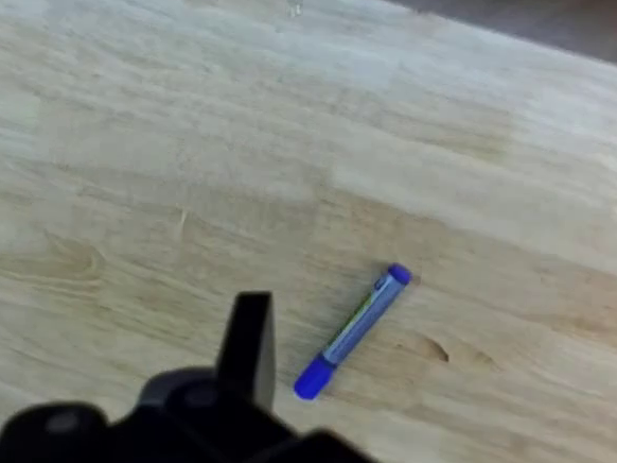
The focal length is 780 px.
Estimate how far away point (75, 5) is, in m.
0.576
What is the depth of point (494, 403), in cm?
58.6
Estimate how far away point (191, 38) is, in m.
0.567
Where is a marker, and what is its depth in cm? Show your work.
Location: (352, 331)
Edge pixels: (299, 397), (404, 267)
Apparent size = √((404 − 299)² + (397 − 267)²) = 167 px
True size ≈ 12.9 cm
Depth = focal length × true size / apparent size = 780 × 12.9 / 167 = 60.3 cm
